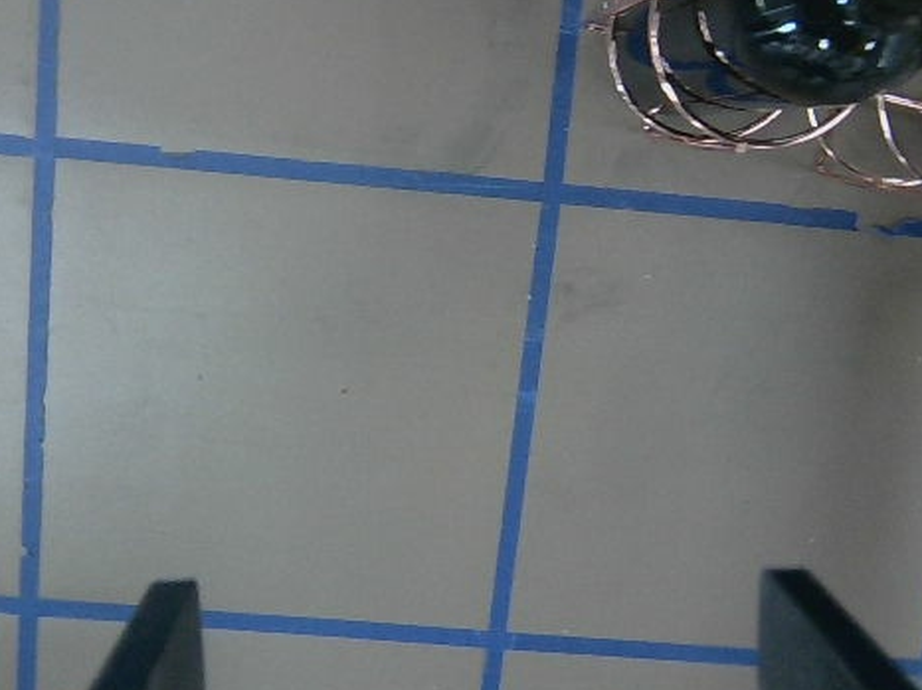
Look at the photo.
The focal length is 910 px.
If the end effector should aim straight at the bottle at pixel (812, 0), what in-plane move is needed?
4.2 inches to the right, 4.9 inches up
How far away along the pointing direction is the bottle at pixel (812, 0) from the gripper fingertips?
~4.7 inches
